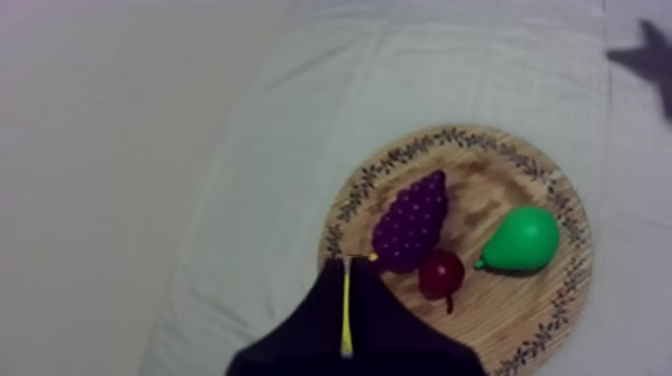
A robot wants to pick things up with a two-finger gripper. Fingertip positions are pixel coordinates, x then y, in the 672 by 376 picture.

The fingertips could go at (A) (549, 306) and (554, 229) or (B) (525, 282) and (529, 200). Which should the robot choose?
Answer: B

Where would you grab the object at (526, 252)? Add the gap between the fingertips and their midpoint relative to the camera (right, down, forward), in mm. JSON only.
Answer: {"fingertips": [[512, 278], [519, 202]], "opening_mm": 84, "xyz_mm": [192, 52, 377]}

